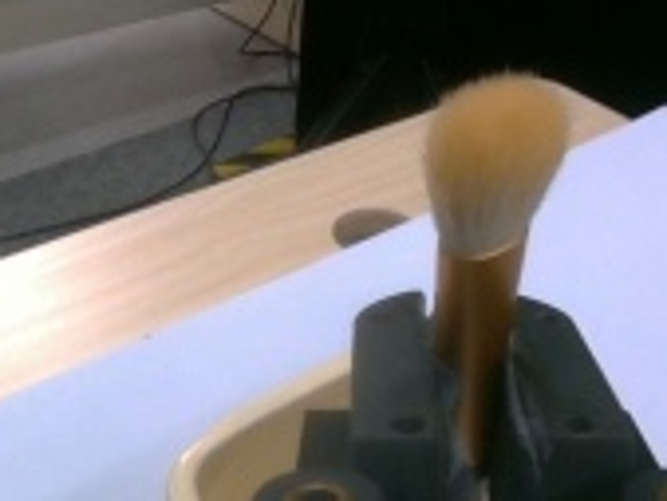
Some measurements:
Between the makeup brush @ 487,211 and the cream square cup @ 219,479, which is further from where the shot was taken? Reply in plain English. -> The cream square cup is deeper.
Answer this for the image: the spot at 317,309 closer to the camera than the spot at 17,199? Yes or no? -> Yes.
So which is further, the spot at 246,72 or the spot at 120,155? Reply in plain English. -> The spot at 246,72 is farther.
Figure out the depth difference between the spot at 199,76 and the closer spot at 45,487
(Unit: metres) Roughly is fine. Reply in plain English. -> It's 1.7 metres deeper.
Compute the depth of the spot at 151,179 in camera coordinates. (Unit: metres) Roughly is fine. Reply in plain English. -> It's 1.7 metres away.
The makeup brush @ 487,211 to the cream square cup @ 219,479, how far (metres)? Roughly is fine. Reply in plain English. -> Best guess: 0.1 metres.
